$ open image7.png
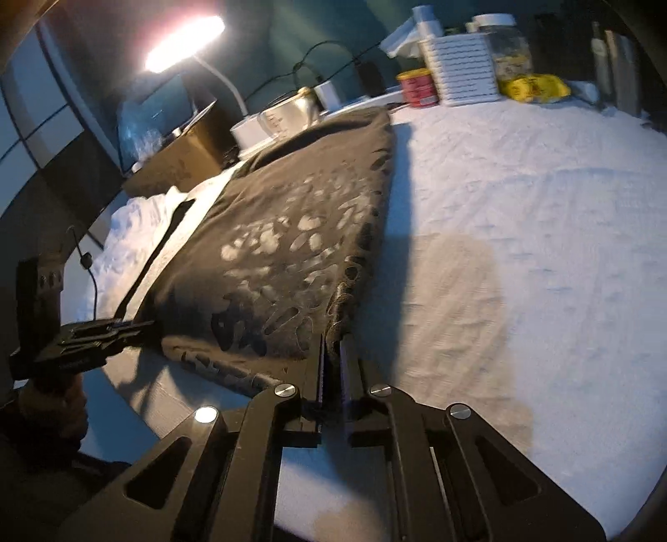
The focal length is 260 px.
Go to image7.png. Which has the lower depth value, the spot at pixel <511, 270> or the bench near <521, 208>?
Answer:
The spot at pixel <511, 270> is the nearer one.
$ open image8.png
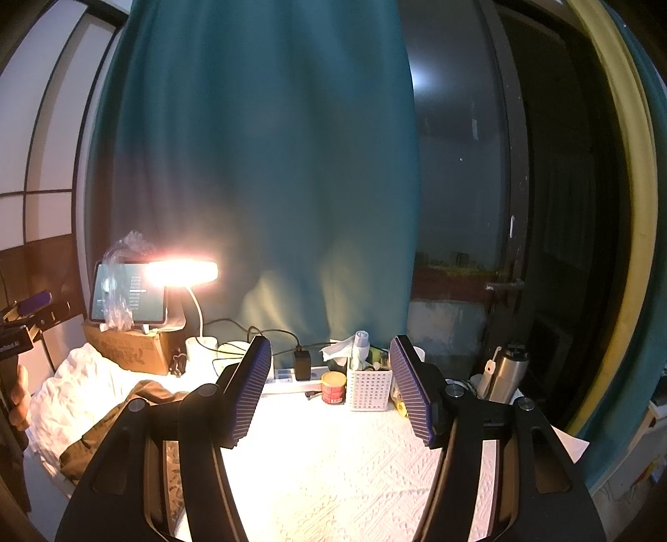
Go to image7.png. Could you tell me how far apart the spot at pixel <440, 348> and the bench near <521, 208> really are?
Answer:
Around 12 cm.
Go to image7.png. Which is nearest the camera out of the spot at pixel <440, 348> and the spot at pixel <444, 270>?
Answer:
The closer one is the spot at pixel <440, 348>.
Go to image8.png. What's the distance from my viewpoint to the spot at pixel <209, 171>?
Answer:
About 50 cm.
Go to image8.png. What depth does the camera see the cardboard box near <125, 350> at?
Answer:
49 cm, roughly.
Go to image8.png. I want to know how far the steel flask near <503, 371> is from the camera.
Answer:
Its depth is about 45 cm.
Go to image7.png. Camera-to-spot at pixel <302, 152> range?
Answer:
I'd say 33 cm.
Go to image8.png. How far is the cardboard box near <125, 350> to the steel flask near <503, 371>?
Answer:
roughly 91 cm
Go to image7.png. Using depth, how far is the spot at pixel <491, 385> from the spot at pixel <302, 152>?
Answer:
~34 cm
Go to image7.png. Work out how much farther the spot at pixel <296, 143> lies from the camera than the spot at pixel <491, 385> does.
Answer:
My estimate is 25 cm.
